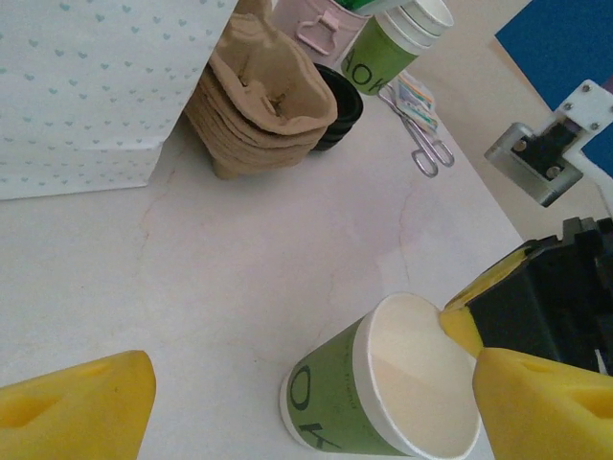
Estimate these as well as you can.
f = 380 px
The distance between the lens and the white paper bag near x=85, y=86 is 181 millimetres.
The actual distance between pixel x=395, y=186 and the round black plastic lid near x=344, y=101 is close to 128 millimetres.
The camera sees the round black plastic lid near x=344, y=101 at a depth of 413 millimetres.
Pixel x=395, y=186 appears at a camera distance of 477 millimetres.
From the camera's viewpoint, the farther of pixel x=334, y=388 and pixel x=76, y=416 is pixel x=334, y=388.
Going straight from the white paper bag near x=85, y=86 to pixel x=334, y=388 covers 200 millimetres.
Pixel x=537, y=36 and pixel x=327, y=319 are 582 millimetres apart.
